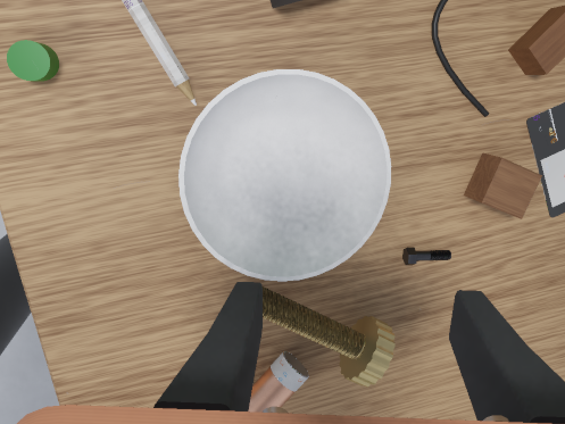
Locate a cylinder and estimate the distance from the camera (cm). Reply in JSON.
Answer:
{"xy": [32, 60], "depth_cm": 28.9}

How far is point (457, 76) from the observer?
1.142ft

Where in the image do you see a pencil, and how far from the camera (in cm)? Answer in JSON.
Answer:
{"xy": [136, 8], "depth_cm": 30.0}

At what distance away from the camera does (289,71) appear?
11.58 inches

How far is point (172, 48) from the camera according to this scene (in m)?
0.32

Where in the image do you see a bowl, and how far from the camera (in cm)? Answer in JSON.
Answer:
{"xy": [284, 175], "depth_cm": 34.5}

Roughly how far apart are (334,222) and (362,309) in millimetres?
82

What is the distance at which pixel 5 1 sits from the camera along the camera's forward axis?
0.30 meters

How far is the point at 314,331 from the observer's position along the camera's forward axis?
347 millimetres

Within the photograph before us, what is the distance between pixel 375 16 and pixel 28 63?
0.705 ft

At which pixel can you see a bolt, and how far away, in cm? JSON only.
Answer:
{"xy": [356, 344], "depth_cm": 35.5}

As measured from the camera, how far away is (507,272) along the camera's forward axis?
1.311ft

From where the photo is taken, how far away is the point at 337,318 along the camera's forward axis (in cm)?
38.4

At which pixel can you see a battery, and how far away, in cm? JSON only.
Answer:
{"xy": [277, 383], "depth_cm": 36.1}

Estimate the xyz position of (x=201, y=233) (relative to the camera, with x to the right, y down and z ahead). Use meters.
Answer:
(-0.049, 0.013, 0.311)

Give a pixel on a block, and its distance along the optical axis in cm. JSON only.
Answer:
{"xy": [503, 184], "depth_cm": 34.8}

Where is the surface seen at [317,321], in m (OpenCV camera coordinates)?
(0.025, 0.075, 0.348)

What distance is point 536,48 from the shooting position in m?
0.33

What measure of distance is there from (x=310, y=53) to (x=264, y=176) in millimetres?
88
